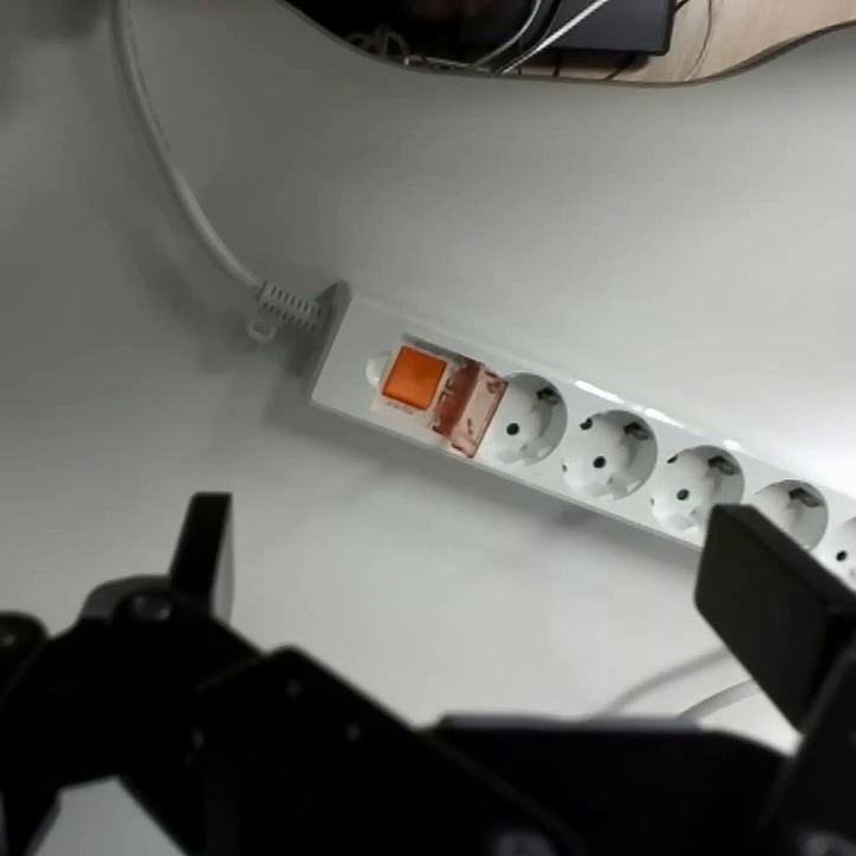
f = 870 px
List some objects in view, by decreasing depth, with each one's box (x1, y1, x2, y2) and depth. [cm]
- white plug: [561, 411, 657, 499], 36.6 cm
- white plug: [474, 374, 567, 466], 35.6 cm

